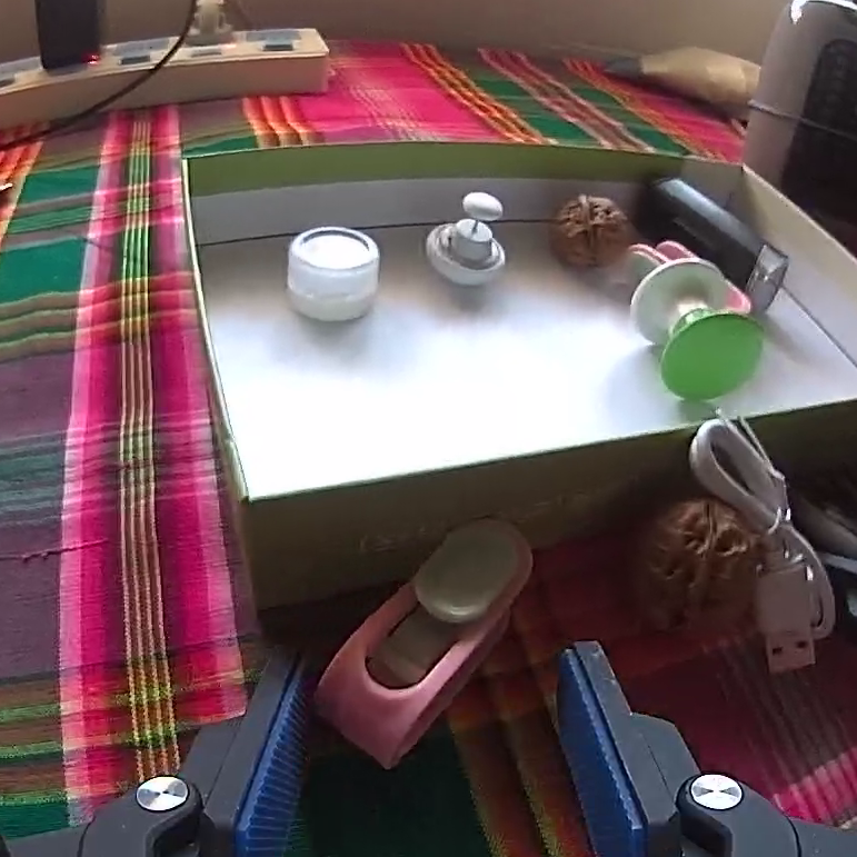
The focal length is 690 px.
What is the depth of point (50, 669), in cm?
12.0
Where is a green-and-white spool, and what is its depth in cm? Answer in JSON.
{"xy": [697, 321], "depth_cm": 17.6}
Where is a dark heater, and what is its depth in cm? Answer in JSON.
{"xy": [847, 121], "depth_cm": 26.2}
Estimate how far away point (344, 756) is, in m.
0.120
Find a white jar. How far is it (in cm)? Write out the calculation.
Position in the image: (332, 271)
Edges: (287, 273), (378, 277)
Span in the image = √((378 - 287)² + (277 - 273)²) = 91 px
Real span ≈ 2.7 cm
Depth = focal length × real span / span in the image = 690 × 2.7 / 91 = 20.5 cm
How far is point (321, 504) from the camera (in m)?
0.114
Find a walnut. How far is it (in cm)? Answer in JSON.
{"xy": [591, 230], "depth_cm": 22.0}
